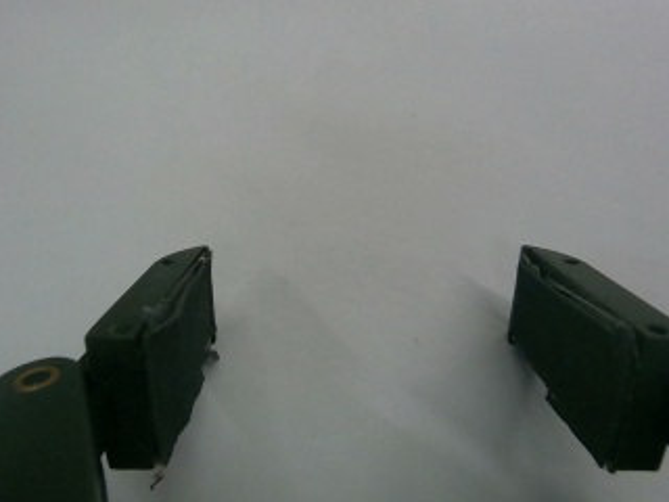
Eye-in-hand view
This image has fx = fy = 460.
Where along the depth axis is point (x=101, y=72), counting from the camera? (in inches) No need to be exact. Depth: 6 in.
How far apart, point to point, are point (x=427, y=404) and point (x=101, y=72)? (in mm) Around 147 mm, point to point.
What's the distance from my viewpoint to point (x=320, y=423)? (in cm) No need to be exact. It's 10 cm away.
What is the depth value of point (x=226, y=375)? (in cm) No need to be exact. I'd say 10 cm.
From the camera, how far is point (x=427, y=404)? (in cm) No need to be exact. Maybe 10 cm.
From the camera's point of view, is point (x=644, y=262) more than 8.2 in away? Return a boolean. False
